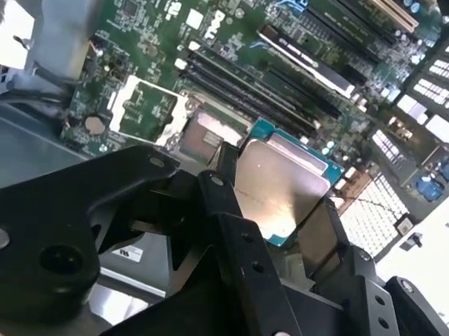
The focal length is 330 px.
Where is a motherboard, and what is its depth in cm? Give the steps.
Location: (184, 72)
Edge pixels: (83, 76), (403, 82)
Span in pixels = √((403 - 83)² + (82 - 76)²) = 320 px
Actual span ≈ 32.4 cm
Distance from the camera = focal length × actual span / span in pixels = 330 × 32.4 / 320 = 33.4 cm
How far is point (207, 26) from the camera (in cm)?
30.6
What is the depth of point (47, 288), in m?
0.056
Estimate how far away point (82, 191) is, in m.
0.078
